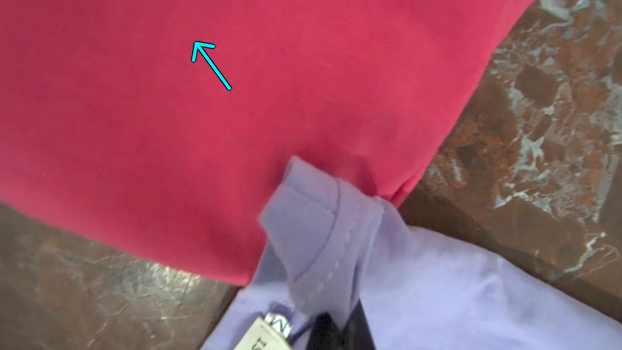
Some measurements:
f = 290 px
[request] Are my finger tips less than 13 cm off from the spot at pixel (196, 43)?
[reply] Yes
